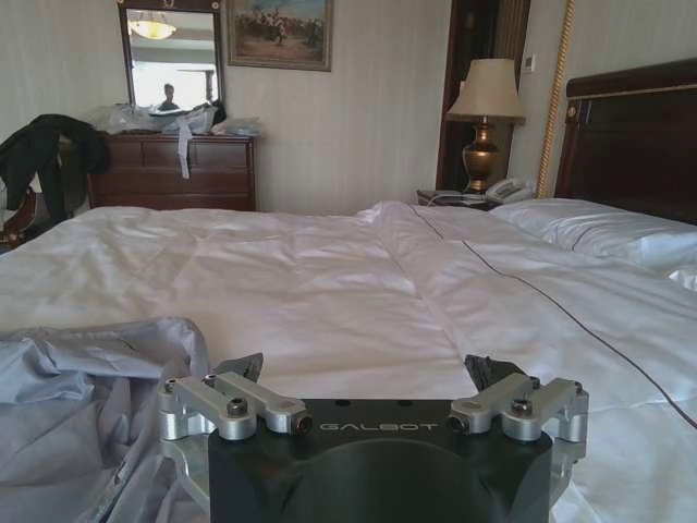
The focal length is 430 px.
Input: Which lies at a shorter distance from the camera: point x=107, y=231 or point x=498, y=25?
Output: Point x=107, y=231
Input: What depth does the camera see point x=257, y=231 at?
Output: 1.48 m
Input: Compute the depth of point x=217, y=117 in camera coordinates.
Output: 3.23 m
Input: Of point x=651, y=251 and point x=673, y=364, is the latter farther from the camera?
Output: No
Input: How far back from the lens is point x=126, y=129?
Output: 2.96 m
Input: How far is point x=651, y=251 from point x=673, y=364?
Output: 0.81 m
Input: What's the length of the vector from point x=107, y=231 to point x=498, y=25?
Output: 2.60 m
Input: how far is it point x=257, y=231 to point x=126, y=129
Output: 2.09 m
